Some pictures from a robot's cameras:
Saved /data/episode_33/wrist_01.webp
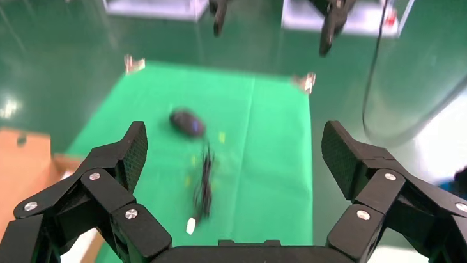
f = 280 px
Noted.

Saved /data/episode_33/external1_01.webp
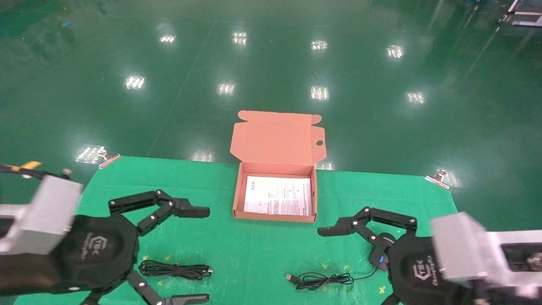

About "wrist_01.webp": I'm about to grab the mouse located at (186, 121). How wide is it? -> Around 5.6 centimeters
